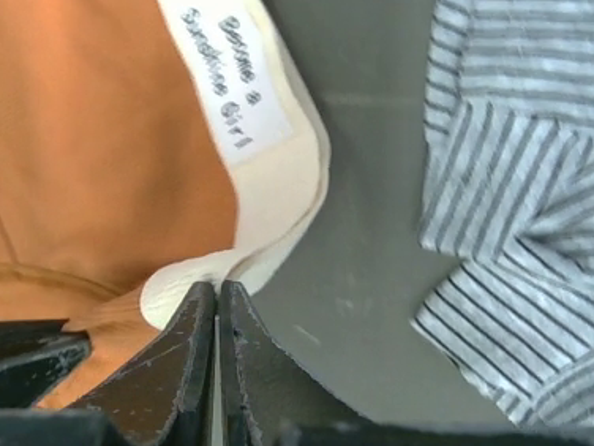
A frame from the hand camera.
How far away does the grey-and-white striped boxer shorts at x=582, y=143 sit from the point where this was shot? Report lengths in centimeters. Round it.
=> 19 cm
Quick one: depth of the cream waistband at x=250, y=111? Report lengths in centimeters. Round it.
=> 22 cm
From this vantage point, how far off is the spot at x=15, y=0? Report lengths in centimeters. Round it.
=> 24 cm
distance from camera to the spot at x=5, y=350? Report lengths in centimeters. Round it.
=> 19 cm
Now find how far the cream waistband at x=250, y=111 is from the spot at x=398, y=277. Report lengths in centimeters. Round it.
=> 8 cm
